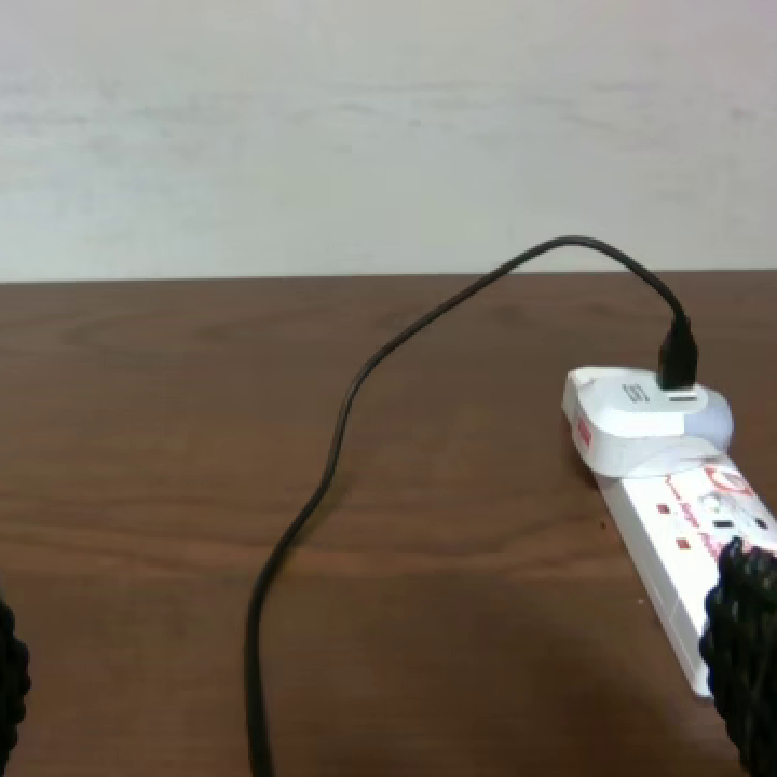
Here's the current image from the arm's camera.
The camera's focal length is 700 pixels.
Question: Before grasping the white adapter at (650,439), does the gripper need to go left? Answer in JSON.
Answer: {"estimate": false}

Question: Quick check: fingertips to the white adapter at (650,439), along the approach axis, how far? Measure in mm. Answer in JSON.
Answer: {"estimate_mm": 213}

